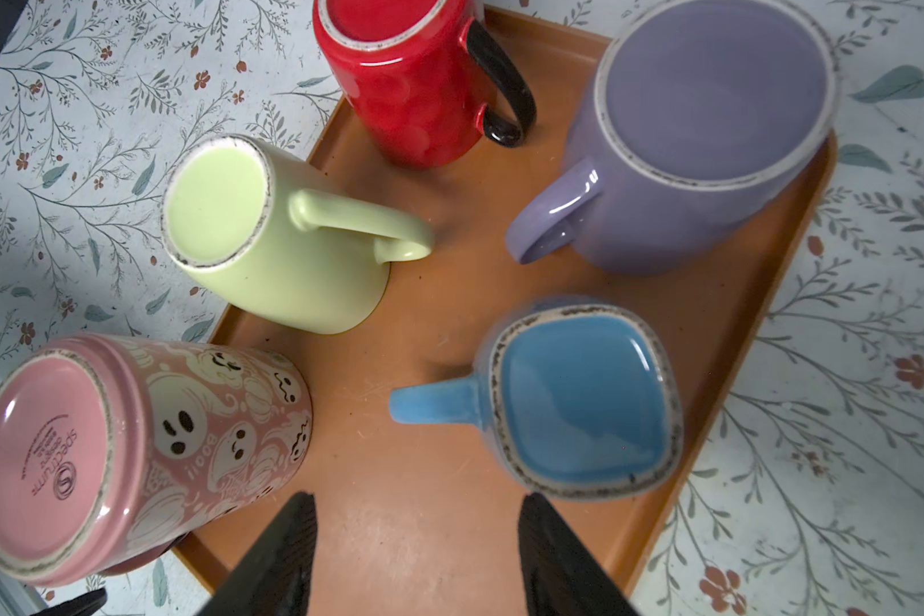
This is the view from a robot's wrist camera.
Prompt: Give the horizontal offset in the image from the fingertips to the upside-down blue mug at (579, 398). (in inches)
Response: About 1.9 inches right, I think.

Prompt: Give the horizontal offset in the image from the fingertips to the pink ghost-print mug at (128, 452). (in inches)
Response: About 3.9 inches left, I think.

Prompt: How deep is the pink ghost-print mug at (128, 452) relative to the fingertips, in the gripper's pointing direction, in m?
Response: 0.035 meters ahead.

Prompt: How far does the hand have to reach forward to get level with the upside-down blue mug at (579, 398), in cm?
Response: Approximately 2.4 centimeters.

